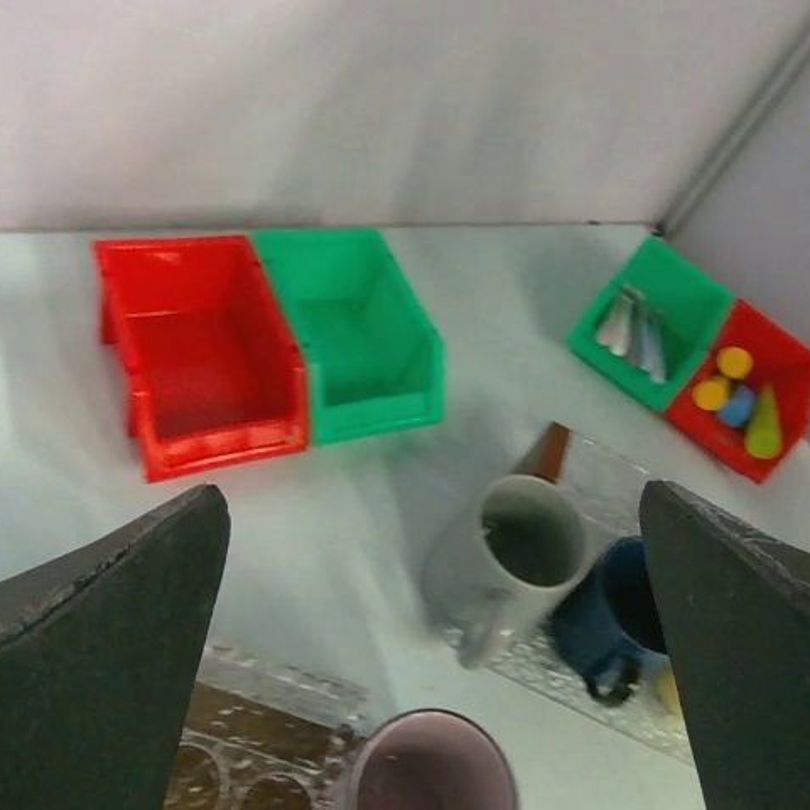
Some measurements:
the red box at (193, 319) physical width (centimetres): 12
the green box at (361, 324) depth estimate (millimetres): 682
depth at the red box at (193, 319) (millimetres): 618
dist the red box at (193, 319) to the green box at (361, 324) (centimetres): 15
